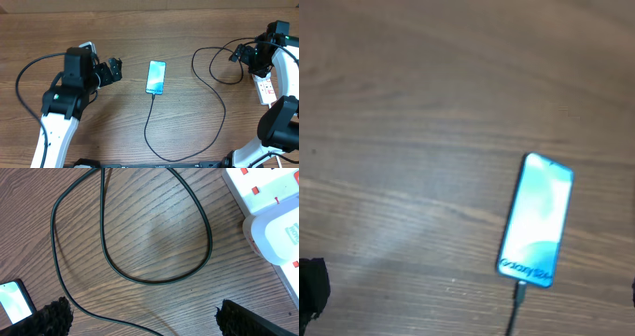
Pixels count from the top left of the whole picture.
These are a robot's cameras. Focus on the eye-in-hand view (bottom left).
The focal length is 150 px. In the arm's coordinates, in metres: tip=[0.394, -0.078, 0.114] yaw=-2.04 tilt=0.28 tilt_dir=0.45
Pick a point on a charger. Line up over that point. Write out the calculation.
Charger: pixel (154, 282)
Where the gripper would land: (168, 254)
Gap right in the picture ~ -0.019 m
Gap up in the picture ~ -0.043 m
Picture right, in the arm's axes = (cos(yaw), sin(yaw)) = (cos(-2.04), sin(-2.04)) = (-0.452, -0.892)
Picture up, in the arm's axes = (-sin(yaw), cos(yaw)) = (0.892, -0.452)
Move = gap right * picture right + gap up * picture up = -0.019 * (-0.452, -0.892) + (-0.043) * (0.892, -0.452) = (-0.030, 0.036) m
Target = tip + move = (0.394, -0.078) + (-0.030, 0.036) = (0.364, -0.042) m
Distance to move = sqrt((-0.030)**2 + 0.036**2) = 0.047 m
Already lined up (within 0.02 m)? 0.047 >= 0.02, so no
